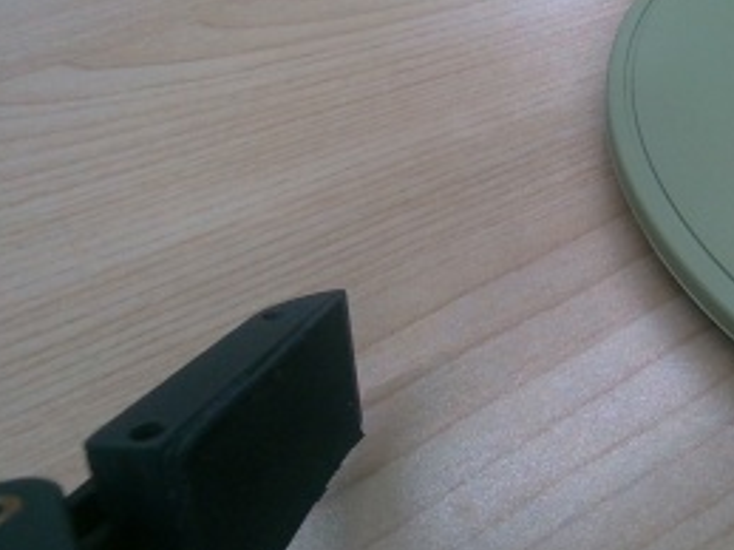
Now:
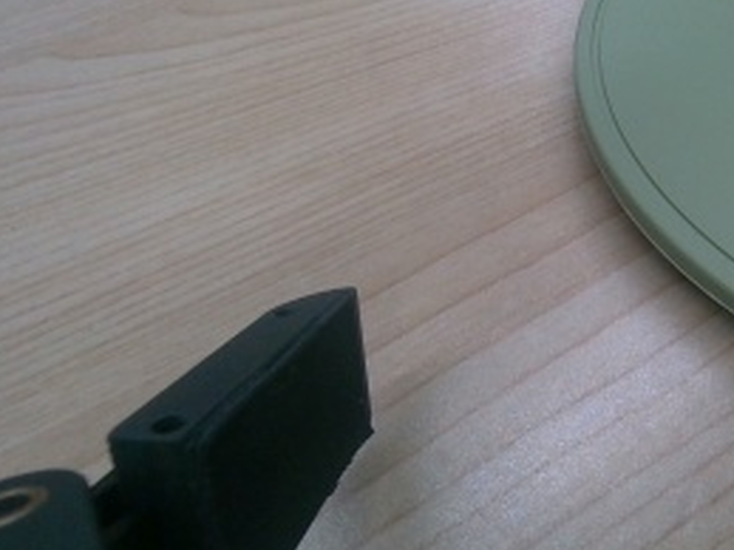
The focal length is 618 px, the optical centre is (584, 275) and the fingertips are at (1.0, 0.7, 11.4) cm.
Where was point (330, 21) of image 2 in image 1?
[353, 39]
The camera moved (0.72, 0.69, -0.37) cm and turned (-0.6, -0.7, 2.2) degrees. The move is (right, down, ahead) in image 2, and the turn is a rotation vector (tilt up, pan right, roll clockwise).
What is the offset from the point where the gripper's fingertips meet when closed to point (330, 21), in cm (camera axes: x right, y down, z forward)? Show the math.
Same point in image 1: (353, 39)
Lens distortion: small
Without the rotation = (353, 39) rotated by (0.6, 0.7, -2.2) degrees = (352, 42)
Shift in x = 352 - 330 = 22 px
Pixels from centre = 352 - 584 = -232 px
Depth = (focal length × move right - pixels from centre × move ahead) / shift = (618 × 0.72 - (-232) × (-0.37)) / 22 = (444.96 - 85.84) / 22 = 359.12 / 22 = 16.3 cm
Right of the camera = (x - centre x) × depth / focal length = (330 - 584) × 16.3 / 618 = -6.7 cm
Down from the camera = (y - centre y) × depth / focal length = (21 - 275) × 16.3 / 618 = -6.7 cm
Offset = (right, down, depth) - fingertips = (-6.7, -6.7, 16.3) - (1.0, 0.7, 11.4) = (-7.7, -7.4, 4.9) cm
Between the fingers? no
